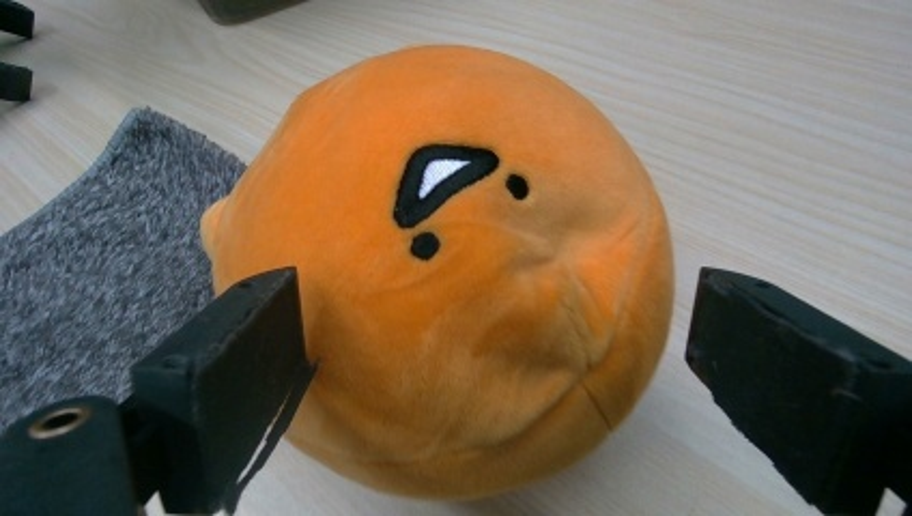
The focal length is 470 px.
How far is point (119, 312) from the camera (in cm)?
19.8
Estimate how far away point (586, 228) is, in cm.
10.6
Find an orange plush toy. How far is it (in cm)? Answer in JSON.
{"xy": [452, 280], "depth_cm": 9.3}
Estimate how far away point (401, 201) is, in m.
0.100
